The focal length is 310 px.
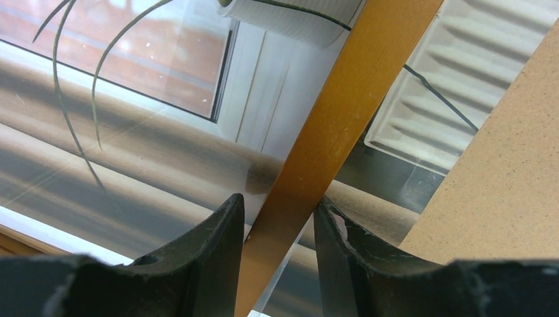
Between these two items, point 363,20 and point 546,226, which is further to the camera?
point 546,226

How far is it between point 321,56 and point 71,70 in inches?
4.84

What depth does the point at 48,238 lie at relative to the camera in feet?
0.711

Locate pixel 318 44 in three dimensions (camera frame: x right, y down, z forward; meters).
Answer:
(0.015, -0.045, 0.120)

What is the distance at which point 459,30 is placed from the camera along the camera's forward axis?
0.107 m

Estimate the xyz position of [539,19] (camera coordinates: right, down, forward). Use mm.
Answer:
(86, -46, 100)

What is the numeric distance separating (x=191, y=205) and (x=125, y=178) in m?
0.041

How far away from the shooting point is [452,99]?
117 millimetres

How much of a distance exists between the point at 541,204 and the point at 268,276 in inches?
4.97

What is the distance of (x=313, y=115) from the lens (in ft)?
0.371

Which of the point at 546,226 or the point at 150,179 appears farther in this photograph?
the point at 150,179

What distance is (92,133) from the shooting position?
0.165 metres

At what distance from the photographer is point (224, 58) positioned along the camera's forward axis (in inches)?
5.15

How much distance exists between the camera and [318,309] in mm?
182

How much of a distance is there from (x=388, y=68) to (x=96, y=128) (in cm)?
14.7

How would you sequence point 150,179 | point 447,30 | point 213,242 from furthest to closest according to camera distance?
1. point 150,179
2. point 447,30
3. point 213,242

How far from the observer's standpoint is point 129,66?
142 millimetres

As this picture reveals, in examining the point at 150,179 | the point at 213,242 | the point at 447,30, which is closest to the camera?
the point at 213,242

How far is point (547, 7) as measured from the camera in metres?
0.099

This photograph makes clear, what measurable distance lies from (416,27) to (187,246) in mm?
96

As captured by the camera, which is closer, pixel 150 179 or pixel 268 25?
pixel 268 25

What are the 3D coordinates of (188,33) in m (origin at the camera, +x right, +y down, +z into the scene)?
(-0.039, -0.053, 0.130)

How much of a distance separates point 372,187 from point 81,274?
12.5cm
